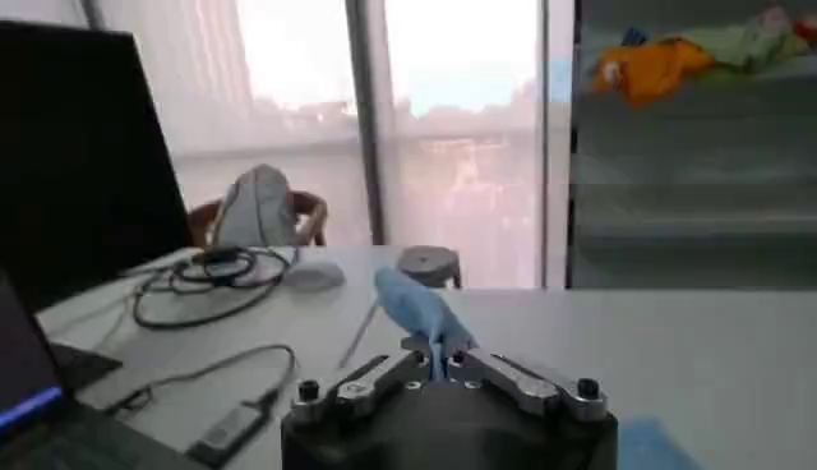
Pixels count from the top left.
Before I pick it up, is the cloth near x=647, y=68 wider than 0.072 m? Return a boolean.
True
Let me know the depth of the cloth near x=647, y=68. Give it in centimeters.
95 cm.
